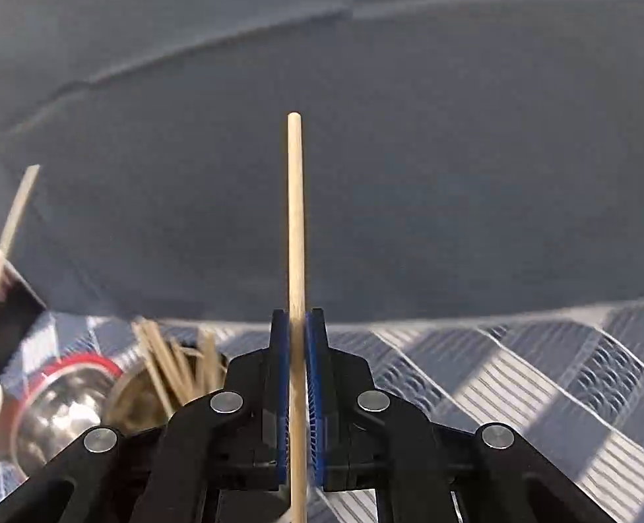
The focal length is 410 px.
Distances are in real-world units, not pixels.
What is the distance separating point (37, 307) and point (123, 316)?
21.1cm

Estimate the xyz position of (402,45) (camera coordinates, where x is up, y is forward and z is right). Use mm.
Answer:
(126, 212, 50)

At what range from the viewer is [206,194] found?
1.064 ft

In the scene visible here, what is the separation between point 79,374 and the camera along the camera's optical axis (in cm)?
39.3

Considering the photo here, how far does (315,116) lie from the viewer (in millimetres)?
258

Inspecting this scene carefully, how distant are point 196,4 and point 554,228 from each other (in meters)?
0.312

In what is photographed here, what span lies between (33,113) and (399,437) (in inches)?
15.06

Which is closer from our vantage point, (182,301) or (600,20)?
(600,20)

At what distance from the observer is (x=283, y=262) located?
37.2 cm

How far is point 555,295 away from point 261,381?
35.4 cm

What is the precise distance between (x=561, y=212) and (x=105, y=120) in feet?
1.220

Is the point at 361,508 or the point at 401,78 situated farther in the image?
the point at 361,508

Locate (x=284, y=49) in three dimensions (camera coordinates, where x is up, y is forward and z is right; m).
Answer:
(0.130, 0.225, -0.022)

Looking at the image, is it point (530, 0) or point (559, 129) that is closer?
point (530, 0)

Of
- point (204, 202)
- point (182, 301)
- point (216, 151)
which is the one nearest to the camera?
point (216, 151)

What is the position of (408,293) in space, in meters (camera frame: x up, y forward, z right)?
(-0.031, 0.377, 0.081)

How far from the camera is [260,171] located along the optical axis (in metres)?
0.299

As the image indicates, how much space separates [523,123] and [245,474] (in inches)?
10.10

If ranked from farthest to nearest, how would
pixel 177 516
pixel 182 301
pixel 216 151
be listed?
pixel 182 301, pixel 216 151, pixel 177 516

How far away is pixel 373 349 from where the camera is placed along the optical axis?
16.02 inches

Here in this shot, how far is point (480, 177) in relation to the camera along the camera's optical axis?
272 millimetres

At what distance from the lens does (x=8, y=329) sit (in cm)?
50.5

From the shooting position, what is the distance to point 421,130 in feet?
0.830
